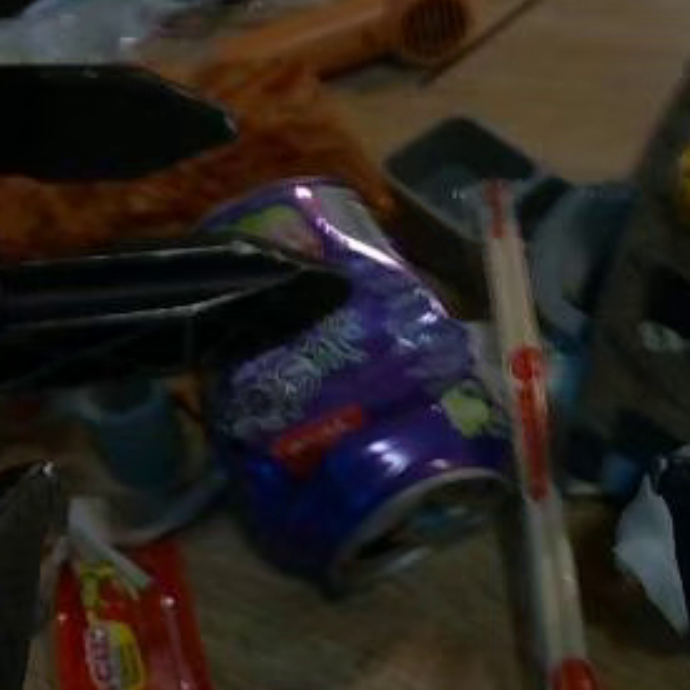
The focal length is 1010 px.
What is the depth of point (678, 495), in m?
0.101
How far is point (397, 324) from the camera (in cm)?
25.1
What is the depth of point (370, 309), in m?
0.253
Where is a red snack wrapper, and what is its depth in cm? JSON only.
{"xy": [126, 648], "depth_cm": 25.9}
